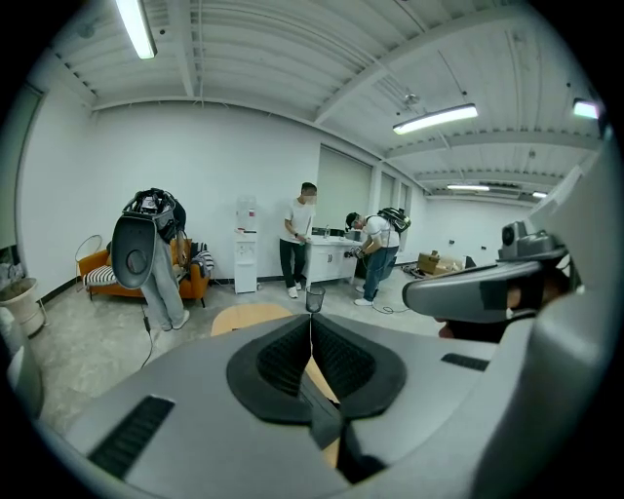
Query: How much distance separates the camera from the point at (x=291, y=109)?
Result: The image puts the point at (x=291, y=109) at a depth of 1.64 metres.
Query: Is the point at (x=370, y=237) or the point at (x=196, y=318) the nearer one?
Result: Looking at the point at (x=370, y=237) and the point at (x=196, y=318), the camera sits closer to the point at (x=196, y=318).
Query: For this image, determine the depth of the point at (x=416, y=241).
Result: In camera coordinates, the point at (x=416, y=241) has a depth of 4.25 metres.
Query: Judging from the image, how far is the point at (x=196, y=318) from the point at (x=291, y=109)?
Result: The actual distance between the point at (x=196, y=318) and the point at (x=291, y=109) is close to 2.83 metres.
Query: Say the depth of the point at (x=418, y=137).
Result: The z-distance from the camera to the point at (x=418, y=137) is 1.88 metres.
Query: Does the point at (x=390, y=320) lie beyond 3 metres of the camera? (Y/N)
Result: N
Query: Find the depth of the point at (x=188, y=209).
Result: From the viewpoint of this photo, the point at (x=188, y=209) is 1.48 metres away.
